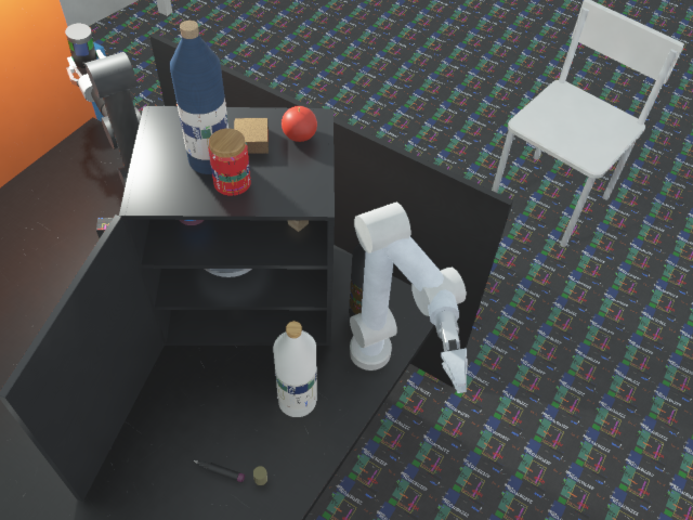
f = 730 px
- shallower of the bottle located at (198, 94) and the spot at pixel (260, 373): the bottle located at (198, 94)
- shallower of the box located at (253, 133) and the spot at pixel (344, 157): the box located at (253, 133)
- shallower of the jar located at (230, 161) and the spot at pixel (286, 400): the jar located at (230, 161)
- shallower of the spot at pixel (278, 155) and the spot at pixel (17, 183): the spot at pixel (278, 155)
- shallower of the spot at pixel (180, 335) and the spot at pixel (325, 501): the spot at pixel (180, 335)
- 3D distance between the jar located at (230, 161) and the spot at pixel (344, 157): 0.88 m
